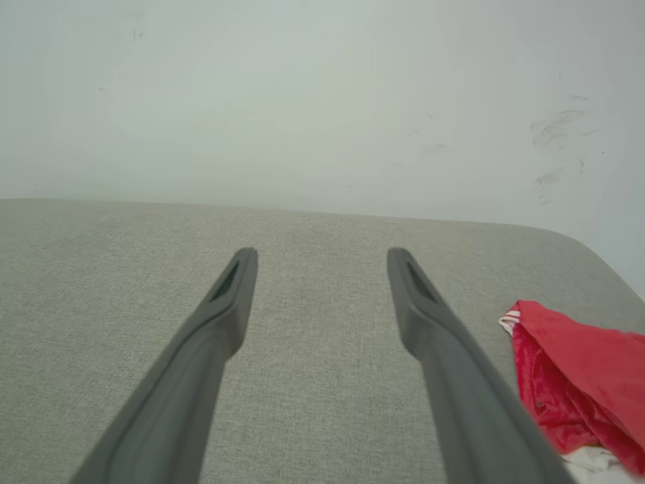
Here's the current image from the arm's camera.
What's the straight distance from point (621, 192) over to point (261, 383) (millimetres)? Leave out the unit. Answer: 730
Please determine whether point (261, 383) is closer to the camera than point (315, 241). Answer: Yes
how much further is point (81, 75) than point (568, 265) from the cam
Give it in millimetres. Leave out the unit. Answer: 196
delta depth point (621, 192) vs point (636, 56) (millimetres)? Leave out the unit. Answer: 111
Please determine how far apart point (315, 241) and point (636, 56) are. Give it in millimetres. Leave out the unit. Answer: 586
Point (568, 265) to point (168, 282), how far (millimetres)? Leave out the unit. Answer: 485
From the camera, how far is point (168, 282) (millimetres)? Leave out the unit. Answer: 362
